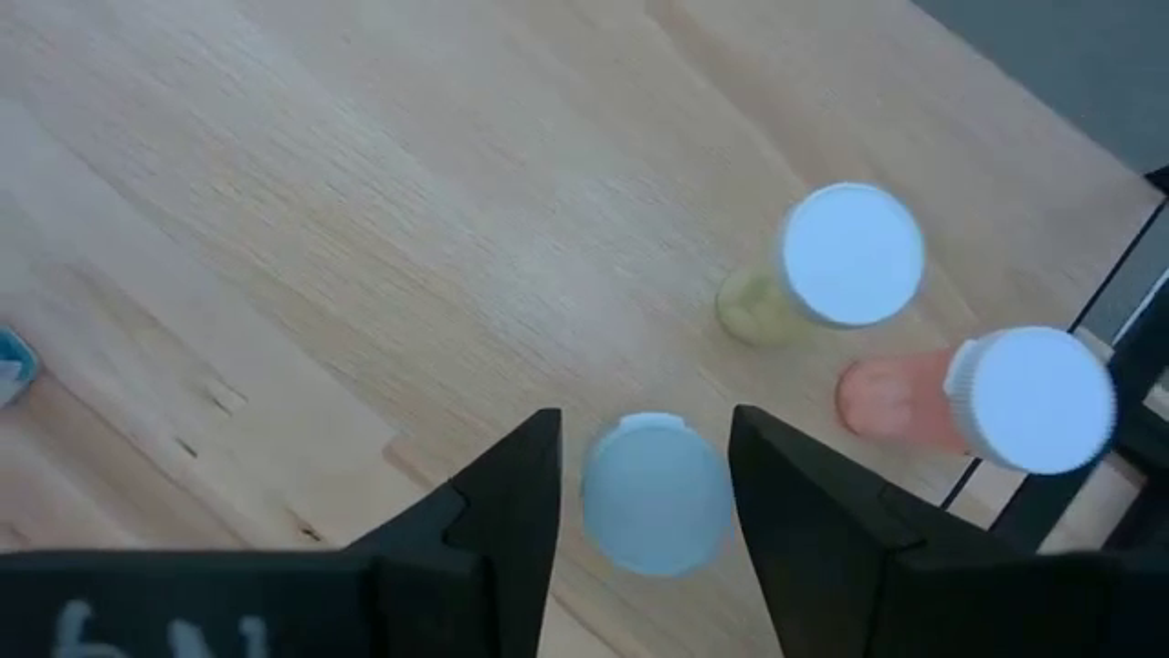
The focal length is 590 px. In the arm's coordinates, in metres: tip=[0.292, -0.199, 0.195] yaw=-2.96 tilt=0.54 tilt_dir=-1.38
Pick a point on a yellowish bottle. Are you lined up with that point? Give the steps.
Yellowish bottle: at (831, 265)
Spot straight below the gripper: (652, 436)
Gap right in the picture ≈ 0.032 m
Gap up in the picture ≈ 0.030 m
Picture right, in the arm's axes = (cos(yaw), sin(yaw)) = (cos(-2.96), sin(-2.96)) = (-0.984, -0.181)
Picture up, in the arm's axes = (-sin(yaw), cos(yaw)) = (0.181, -0.984)
Move = gap right × picture right + gap up × picture up = 0.032 × (-0.984, -0.181) + 0.030 × (0.181, -0.984) = (-0.026, -0.035) m
Goal = tip + move = (0.292, -0.199) + (-0.026, -0.035) = (0.266, -0.234) m
Length of the move = √((-0.026)² + (-0.035)²) = 0.044 m
Lined up (within 0.02 m)? 0.044 ≥ 0.02, so no
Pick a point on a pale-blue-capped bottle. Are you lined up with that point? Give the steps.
Pale-blue-capped bottle: at (652, 492)
Spot straight below the gripper: (652, 436)
Gap right in the picture ≈ -0.001 m
Gap up in the picture ≈ -0.009 m
Picture right, in the arm's axes = (cos(yaw), sin(yaw)) = (cos(-2.96), sin(-2.96)) = (-0.984, -0.181)
Picture up, in the arm's axes = (-sin(yaw), cos(yaw)) = (0.181, -0.984)
Move = gap right × picture right + gap up × picture up = -0.001 × (-0.984, -0.181) + (-0.009) × (0.181, -0.984) = (-0.001, 0.009) m
Goal = tip + move = (0.292, -0.199) + (-0.001, 0.009) = (0.291, -0.190) m
Length of the move = √((-0.001)² + 0.009²) = 0.009 m
Lined up (within 0.02 m)? 0.009 < 0.02, so yes
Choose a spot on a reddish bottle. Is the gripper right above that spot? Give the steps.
Reddish bottle: at (996, 397)
Spot straight below the gripper: (652, 436)
Gap right in the picture ≈ 0.061 m
Gap up in the picture ≈ 0.007 m
Picture right, in the arm's axes = (cos(yaw), sin(yaw)) = (cos(-2.96), sin(-2.96)) = (-0.984, -0.181)
Picture up, in the arm's axes = (-sin(yaw), cos(yaw)) = (0.181, -0.984)
Move = gap right × picture right + gap up × picture up = 0.061 × (-0.984, -0.181) + 0.007 × (0.181, -0.984) = (-0.059, -0.018) m
Goal = tip + move = (0.292, -0.199) + (-0.059, -0.018) = (0.233, -0.217) m
Length of the move = √((-0.059)² + (-0.018)²) = 0.062 m
Lined up (within 0.02 m)? 0.062 ≥ 0.02, so no
